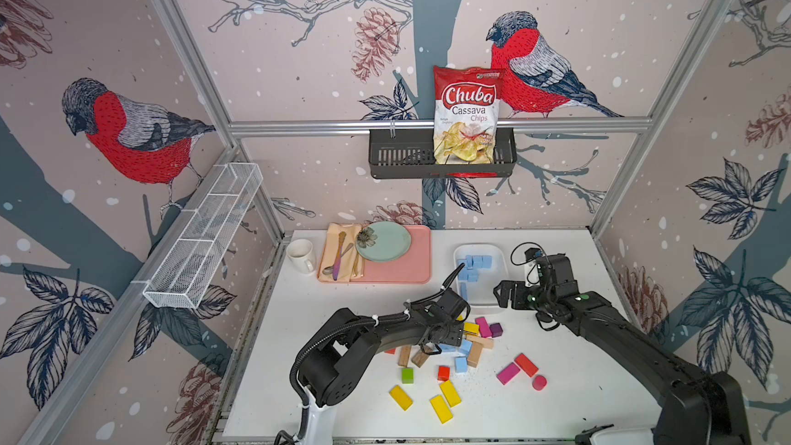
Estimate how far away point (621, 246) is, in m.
1.122
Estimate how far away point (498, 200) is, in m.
1.178
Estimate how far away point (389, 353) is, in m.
0.931
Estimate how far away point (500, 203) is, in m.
1.195
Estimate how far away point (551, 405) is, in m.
0.839
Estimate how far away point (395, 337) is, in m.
0.588
